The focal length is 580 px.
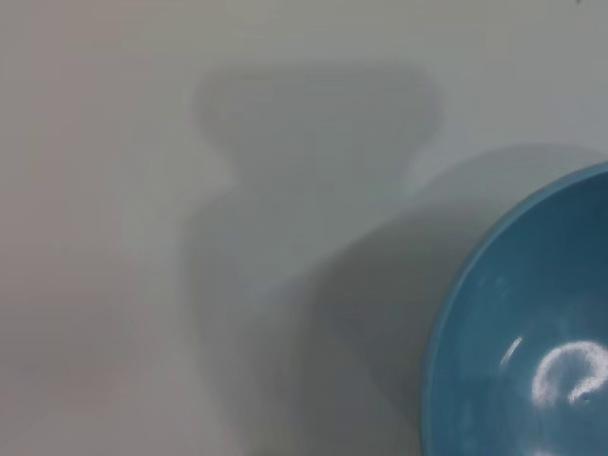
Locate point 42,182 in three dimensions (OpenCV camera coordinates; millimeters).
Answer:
(-105, -20, 240)

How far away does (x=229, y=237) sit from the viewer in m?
0.232

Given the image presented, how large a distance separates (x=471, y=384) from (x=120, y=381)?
0.423 ft

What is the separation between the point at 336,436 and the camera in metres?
0.214

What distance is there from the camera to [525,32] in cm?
24.5

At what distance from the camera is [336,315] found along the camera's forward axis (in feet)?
0.734

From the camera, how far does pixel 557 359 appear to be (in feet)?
0.696

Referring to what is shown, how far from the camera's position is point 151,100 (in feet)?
0.805

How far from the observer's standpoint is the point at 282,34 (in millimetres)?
249

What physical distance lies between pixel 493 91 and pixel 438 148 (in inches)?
1.32

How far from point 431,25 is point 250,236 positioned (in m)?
0.118

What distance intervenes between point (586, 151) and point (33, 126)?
22.6 cm

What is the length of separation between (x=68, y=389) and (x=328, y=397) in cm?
9.8

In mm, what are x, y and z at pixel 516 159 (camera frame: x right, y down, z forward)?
(87, -29, 233)

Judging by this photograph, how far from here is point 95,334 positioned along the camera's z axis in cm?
22.6

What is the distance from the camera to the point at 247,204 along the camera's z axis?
234 mm

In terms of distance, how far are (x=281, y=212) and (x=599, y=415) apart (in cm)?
13.8

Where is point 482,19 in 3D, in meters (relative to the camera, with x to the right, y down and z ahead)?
(0.078, -0.089, 0.247)
